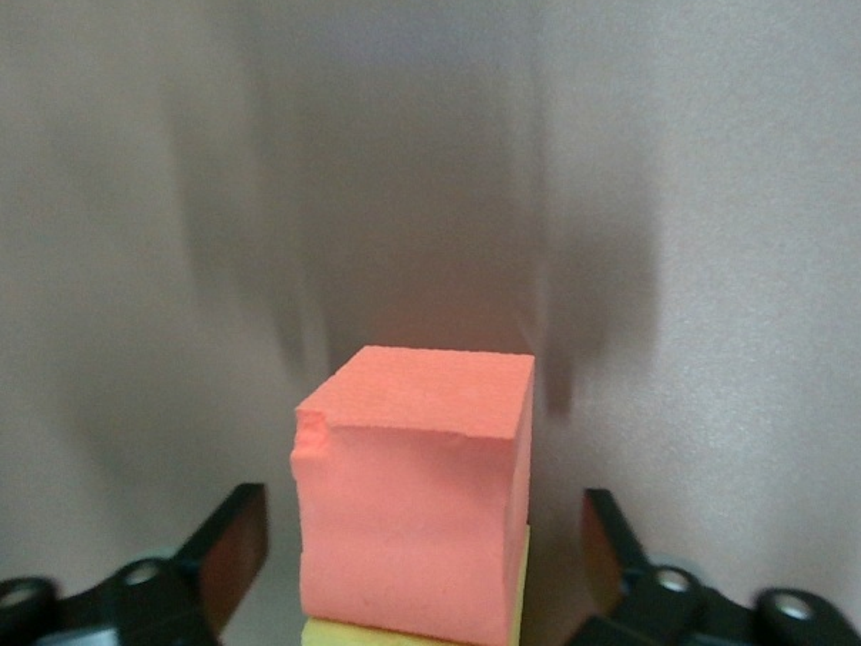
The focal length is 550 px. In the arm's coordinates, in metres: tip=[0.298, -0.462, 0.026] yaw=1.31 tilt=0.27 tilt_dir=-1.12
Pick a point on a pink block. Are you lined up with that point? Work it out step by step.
Pink block: pixel (409, 457)
Going straight down, the gripper lands at: (425, 518)
Error right in the image ≈ 0.003 m
Error up in the image ≈ 0.034 m
Image right, in the arm's axes = (cos(yaw), sin(yaw)) = (cos(1.31), sin(1.31)) = (0.258, 0.966)
Image up, in the arm's axes = (-sin(yaw), cos(yaw)) = (-0.966, 0.258)
Move = error right × image right + error up × image up = 0.003 × (0.258, 0.966) + 0.034 × (-0.966, 0.258) = (-0.032, 0.012) m
Goal = tip + move = (0.298, -0.462) + (-0.032, 0.012) = (0.266, -0.450) m
Length of the move = √((-0.032)² + 0.012²) = 0.034 m
Lined up (within 0.02 m)? 0.034 ≥ 0.02, so no
